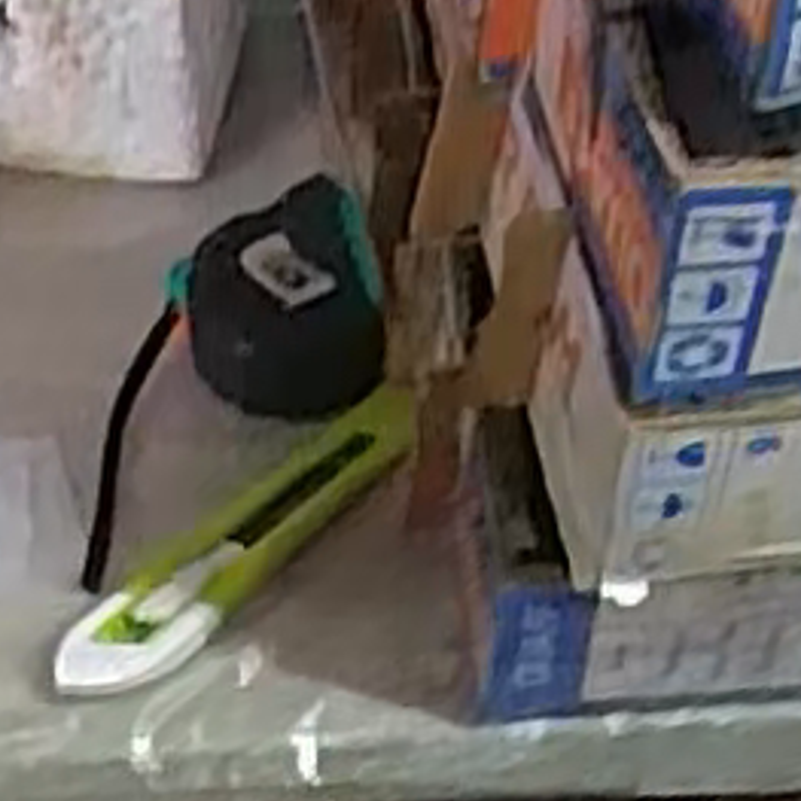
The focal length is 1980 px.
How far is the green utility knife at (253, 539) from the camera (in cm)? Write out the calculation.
Edge pixels: (65, 695), (413, 396)
Actual size across the line of sight: about 15.0 cm
Apparent size = sqrt((413 - 65)^2 + (695 - 396)^2) = 459 px
Distance from the camera = focal length * actual size / apparent size = 1980 * 15.0 / 459 = 64.7 cm
